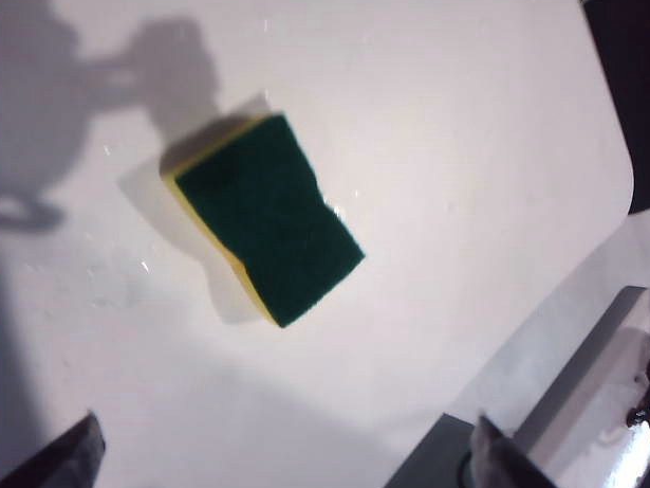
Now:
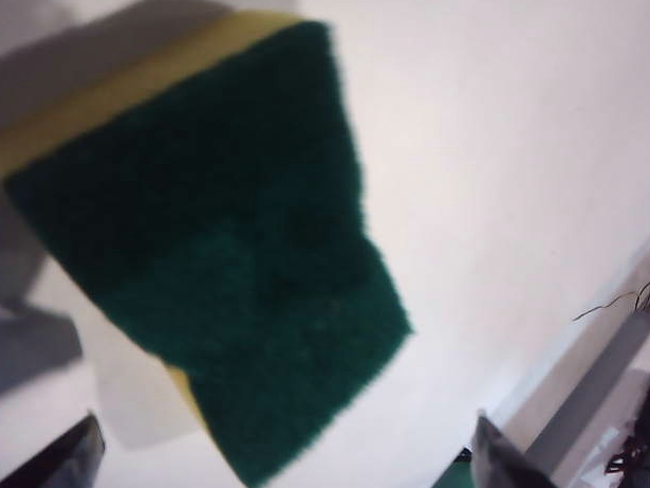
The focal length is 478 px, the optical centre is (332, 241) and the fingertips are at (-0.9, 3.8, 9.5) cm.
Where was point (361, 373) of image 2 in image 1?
[333, 272]
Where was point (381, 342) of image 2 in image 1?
[342, 257]
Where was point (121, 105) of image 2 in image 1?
[208, 153]
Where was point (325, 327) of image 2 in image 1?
[308, 245]
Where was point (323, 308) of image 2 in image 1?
[306, 236]
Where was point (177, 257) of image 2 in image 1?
[233, 204]
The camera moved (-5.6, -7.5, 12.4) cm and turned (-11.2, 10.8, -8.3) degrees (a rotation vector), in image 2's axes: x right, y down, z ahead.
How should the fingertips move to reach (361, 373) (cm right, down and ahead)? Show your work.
Same point in image 1: (333, 272)
Lens distortion: small
Without the rotation = (333, 272) rotated by (11.2, -10.8, 8.3) degrees = (244, 171)
Parallax in y = 171 - 373 = -202 px
Pixels from centre = 171 - 241 = -70 px
Depth = (focal length × move down - pixels from centre × move ahead) / parallax = (478 × (-7.5) - (-70) × 12.4) / (-202) = (-3585 - (-868)) / (-202) = -2717 / (-202) = 13.5 cm
Right of the camera = (x - centre x) × depth / focal length = (361 - 332) × 13.5 / 478 = 0.8 cm
Down from the camera = (y - centre y) × depth / focal length = (373 - 241) × 13.5 / 478 = 3.7 cm
Offset = (right, down, depth) - fingertips = (0.8, 3.7, 13.5) - (-0.9, 3.8, 9.5) = (1.7, -0.1, 4.0) cm
Is that point where the fingertips would close? no
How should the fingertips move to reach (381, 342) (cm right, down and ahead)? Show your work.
Same point in image 1: (342, 257)
Lens distortion: small
Without the rotation = (342, 257) rotated by (11.2, -10.8, 8.3) degrees = (255, 157)
Parallax in y = 157 - 342 = -185 px
Pixels from centre = 157 - 241 = -84 px
Depth = (focal length × move down - pixels from centre × move ahead) / parallax = (478 × (-7.5) - (-84) × 12.4) / (-185) = (-3585 - (-1041.6)) / (-185) = -2543.4 / (-185) = 13.7 cm
Right of the camera = (x - centre x) × depth / focal length = (381 - 332) × 13.7 / 478 = 1.4 cm
Down from the camera = (y - centre y) × depth / focal length = (342 - 241) × 13.7 / 478 = 2.9 cm
Offset = (right, down, depth) - fingertips = (1.4, 2.9, 13.7) - (-0.9, 3.8, 9.5) = (2.3, -0.9, 4.2) cm
Is that point where the fingertips would close? no
